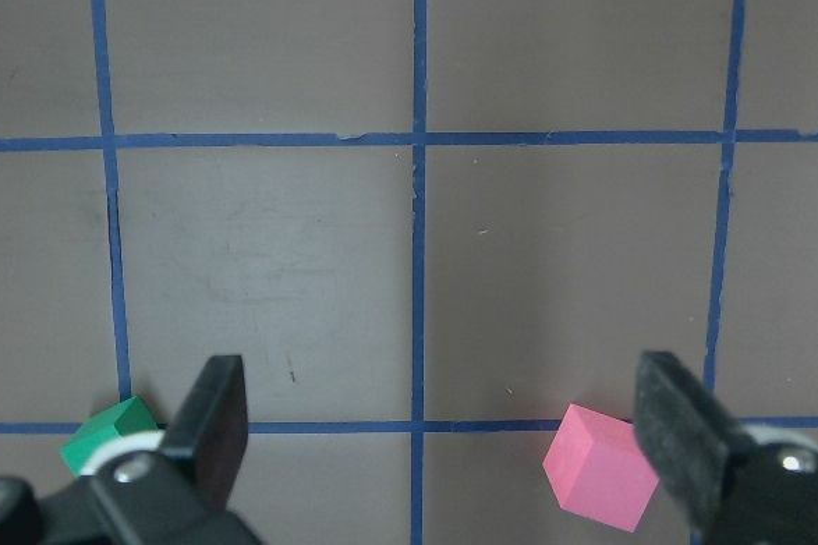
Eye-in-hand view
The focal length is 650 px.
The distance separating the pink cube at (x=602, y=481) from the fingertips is 15.0 in.
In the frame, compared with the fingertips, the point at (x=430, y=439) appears lower.
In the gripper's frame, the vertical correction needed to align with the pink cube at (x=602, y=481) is 8.7 in down.
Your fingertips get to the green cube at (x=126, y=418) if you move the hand 8.8 in left, 7.5 in down and 12.0 in forward.
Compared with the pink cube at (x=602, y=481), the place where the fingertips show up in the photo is higher.
